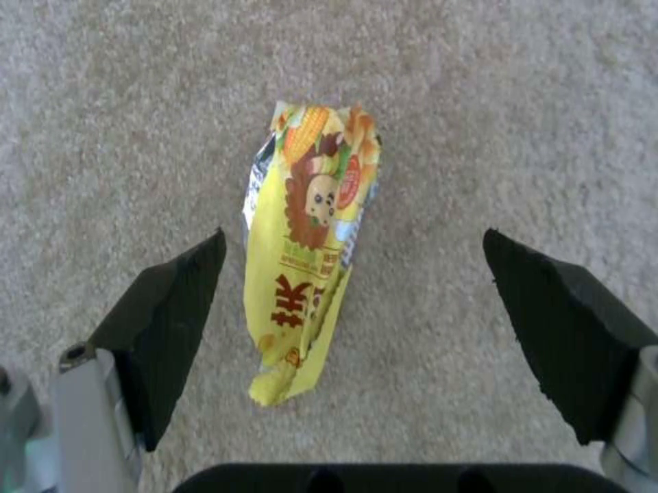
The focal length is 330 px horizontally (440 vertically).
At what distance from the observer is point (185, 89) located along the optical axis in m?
0.191

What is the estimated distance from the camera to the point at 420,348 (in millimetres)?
172

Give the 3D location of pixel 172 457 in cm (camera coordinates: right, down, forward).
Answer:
(-8.5, 8.4, 17.6)

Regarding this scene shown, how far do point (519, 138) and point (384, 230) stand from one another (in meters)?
0.081

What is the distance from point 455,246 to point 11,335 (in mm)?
248

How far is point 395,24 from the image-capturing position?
0.184 meters

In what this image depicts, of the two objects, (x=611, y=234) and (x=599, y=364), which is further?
(x=611, y=234)

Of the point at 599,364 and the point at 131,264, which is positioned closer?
the point at 599,364

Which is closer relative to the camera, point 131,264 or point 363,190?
point 363,190

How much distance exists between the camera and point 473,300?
173mm

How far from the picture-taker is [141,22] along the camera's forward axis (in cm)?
19.3

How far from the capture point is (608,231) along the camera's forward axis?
17.1 centimetres

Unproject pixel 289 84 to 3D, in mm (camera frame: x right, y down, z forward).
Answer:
(-24, -69, 187)

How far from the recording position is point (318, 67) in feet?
0.613

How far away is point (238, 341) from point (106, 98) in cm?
13.3

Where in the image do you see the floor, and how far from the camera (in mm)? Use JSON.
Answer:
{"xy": [480, 103], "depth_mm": 180}

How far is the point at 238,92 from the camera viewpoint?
7.43 inches

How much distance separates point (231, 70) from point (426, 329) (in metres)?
0.153
